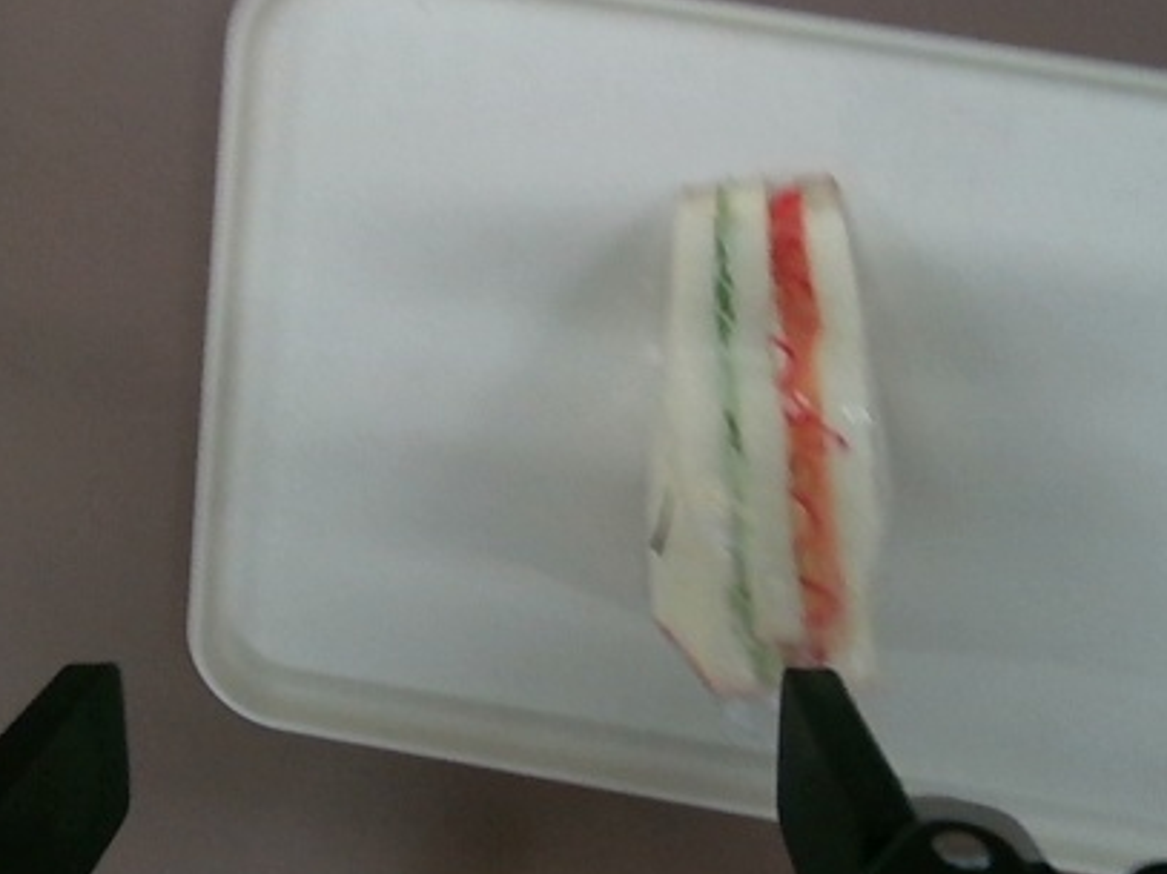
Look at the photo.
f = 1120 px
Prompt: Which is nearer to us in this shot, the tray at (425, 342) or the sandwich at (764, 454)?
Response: Should be the sandwich.

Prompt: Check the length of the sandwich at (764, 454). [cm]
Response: around 14.5 cm

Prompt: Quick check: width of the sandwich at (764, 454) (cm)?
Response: Around 5.9 cm across.

